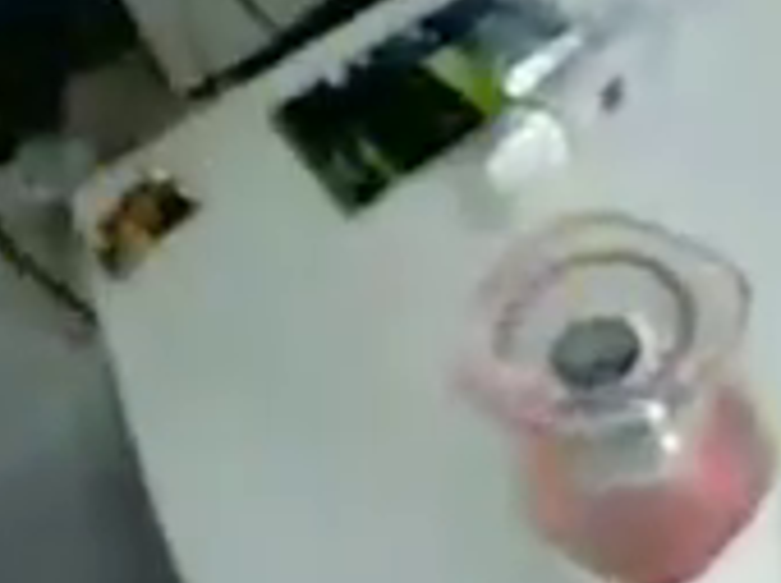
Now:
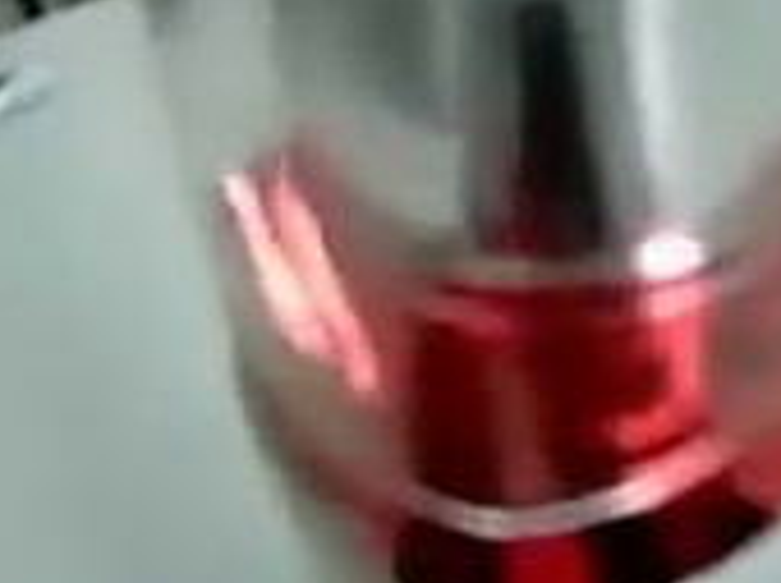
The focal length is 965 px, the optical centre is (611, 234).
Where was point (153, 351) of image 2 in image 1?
out of view
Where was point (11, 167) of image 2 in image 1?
[766, 50]
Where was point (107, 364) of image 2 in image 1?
out of view
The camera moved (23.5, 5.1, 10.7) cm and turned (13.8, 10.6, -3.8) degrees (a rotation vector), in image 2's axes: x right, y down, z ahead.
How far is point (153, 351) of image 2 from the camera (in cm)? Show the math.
In image 1: out of view, so can't triangulate
Depth ≈ 24.0 cm
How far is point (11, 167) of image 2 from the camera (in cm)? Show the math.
In image 1: (766, 50)
Lens distortion: too large to triangulate
Depth ≈ 33.6 cm
